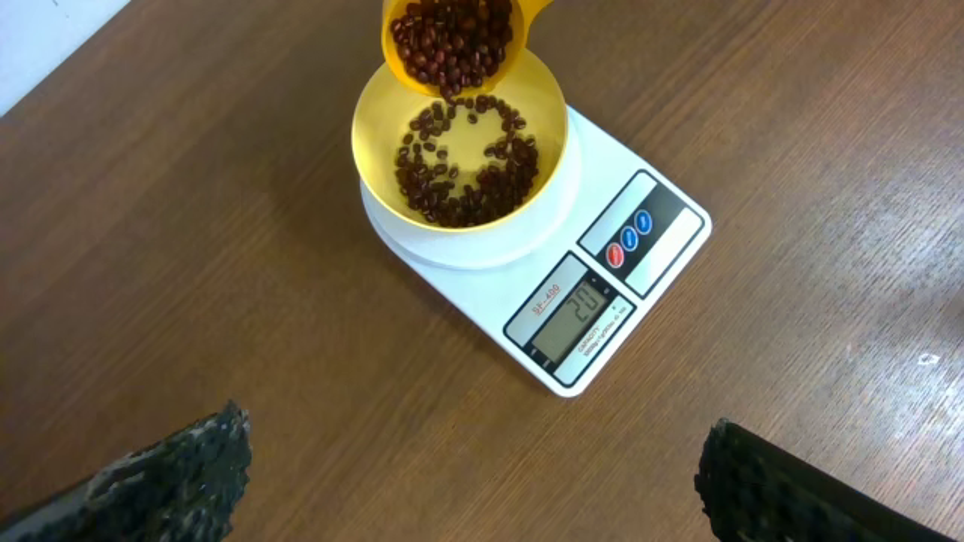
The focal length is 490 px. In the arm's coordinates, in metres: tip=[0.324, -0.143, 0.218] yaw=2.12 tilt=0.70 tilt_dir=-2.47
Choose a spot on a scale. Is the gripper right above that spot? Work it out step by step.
Scale: at (558, 277)
Where the gripper would land: (518, 409)
Error right in the picture: about 0.027 m
Error up in the picture: about 0.081 m
Picture right, in the arm's axes = (cos(yaw), sin(yaw)) = (cos(2.12), sin(2.12)) = (-0.522, 0.853)
Picture up, in the arm's axes = (-sin(yaw), cos(yaw)) = (-0.853, -0.522)
Move = error right * picture right + error up * picture up = 0.027 * (-0.522, 0.853) + 0.081 * (-0.853, -0.522) = (-0.083, -0.019) m
New position = tip + move = (0.324, -0.143) + (-0.083, -0.019) = (0.241, -0.162) m
Length of the move = sqrt((-0.083)^2 + (-0.019)^2) = 0.085 m
Lined up (within 0.02 m)? 0.085 >= 0.02, so no
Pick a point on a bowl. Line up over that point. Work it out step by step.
Bowl: at (389, 106)
Where the gripper would land: (518, 409)
Error right in the picture: about -0.073 m
Error up in the picture: about 0.178 m
Picture right, in the arm's axes = (cos(yaw), sin(yaw)) = (cos(2.12), sin(2.12)) = (-0.522, 0.853)
Picture up, in the arm's axes = (-sin(yaw), cos(yaw)) = (-0.853, -0.522)
Move = error right * picture right + error up * picture up = -0.073 * (-0.522, 0.853) + 0.178 * (-0.853, -0.522) = (-0.114, -0.155) m
New position = tip + move = (0.324, -0.143) + (-0.114, -0.155) = (0.210, -0.298) m
Length of the move = sqrt((-0.114)^2 + (-0.155)^2) = 0.192 m
Lined up before the move (within 0.02 m)? 0.192 >= 0.02, so no
